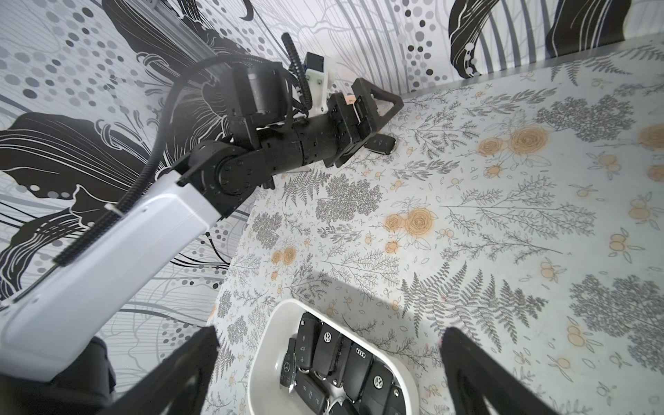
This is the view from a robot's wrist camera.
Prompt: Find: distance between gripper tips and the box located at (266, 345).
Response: 0.357 m.

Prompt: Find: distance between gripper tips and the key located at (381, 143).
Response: 0.401 m.

